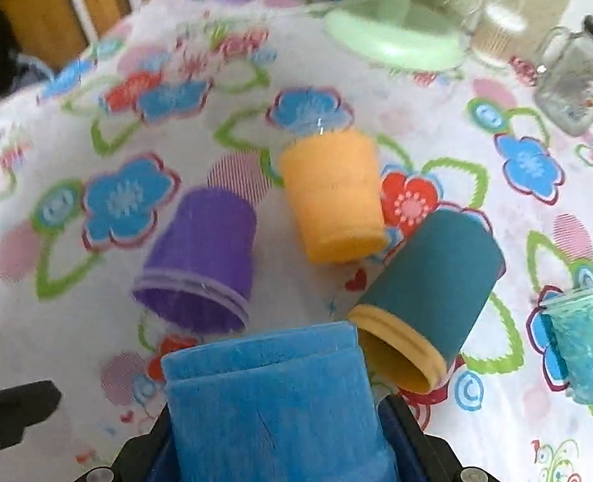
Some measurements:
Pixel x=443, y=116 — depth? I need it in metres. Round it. 0.35
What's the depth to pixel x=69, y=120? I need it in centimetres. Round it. 34
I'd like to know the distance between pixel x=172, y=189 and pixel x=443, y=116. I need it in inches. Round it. 10
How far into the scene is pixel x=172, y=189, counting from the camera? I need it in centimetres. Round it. 29
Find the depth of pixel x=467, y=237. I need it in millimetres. 221
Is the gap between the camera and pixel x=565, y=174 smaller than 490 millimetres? yes
